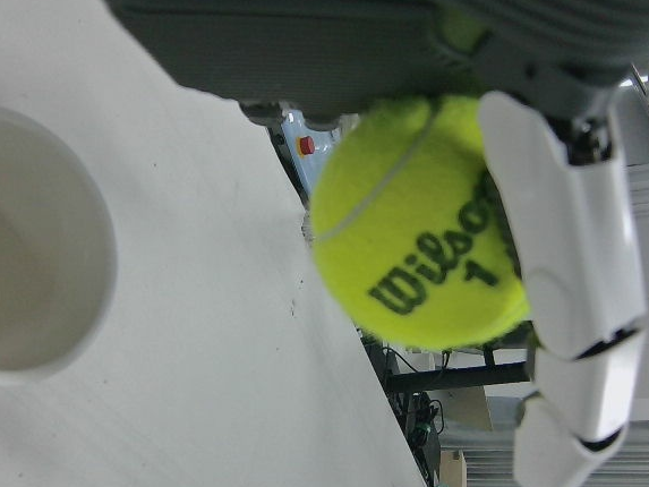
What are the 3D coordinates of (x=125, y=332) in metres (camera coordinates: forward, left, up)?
(0.340, 0.130, -0.058)

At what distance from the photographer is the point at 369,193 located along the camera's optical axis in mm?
101

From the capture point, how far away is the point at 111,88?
358 millimetres

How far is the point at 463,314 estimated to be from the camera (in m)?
0.102

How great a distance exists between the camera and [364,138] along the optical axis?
0.331ft

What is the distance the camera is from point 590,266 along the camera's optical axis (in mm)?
78

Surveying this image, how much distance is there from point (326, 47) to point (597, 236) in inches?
1.95

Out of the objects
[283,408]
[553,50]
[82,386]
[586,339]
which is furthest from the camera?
[283,408]

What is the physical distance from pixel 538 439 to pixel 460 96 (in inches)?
2.63

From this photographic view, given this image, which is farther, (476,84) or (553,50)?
(476,84)

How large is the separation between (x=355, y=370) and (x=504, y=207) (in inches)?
27.28

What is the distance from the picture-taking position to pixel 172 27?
81 millimetres

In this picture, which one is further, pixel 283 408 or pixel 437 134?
pixel 283 408

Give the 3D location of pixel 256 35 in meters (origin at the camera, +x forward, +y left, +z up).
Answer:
(0.080, 0.010, 0.032)

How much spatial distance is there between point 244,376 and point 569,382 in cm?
41.5

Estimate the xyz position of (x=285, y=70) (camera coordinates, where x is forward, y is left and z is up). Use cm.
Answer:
(8.7, 0.6, 2.9)

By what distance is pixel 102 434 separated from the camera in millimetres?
315

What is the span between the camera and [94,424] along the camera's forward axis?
0.310m

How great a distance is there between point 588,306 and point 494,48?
0.134ft

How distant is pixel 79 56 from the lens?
13.04 inches

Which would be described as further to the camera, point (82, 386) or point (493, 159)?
point (82, 386)

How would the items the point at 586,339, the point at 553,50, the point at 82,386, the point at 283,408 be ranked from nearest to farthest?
the point at 553,50 < the point at 586,339 < the point at 82,386 < the point at 283,408

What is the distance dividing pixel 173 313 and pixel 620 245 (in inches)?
13.92
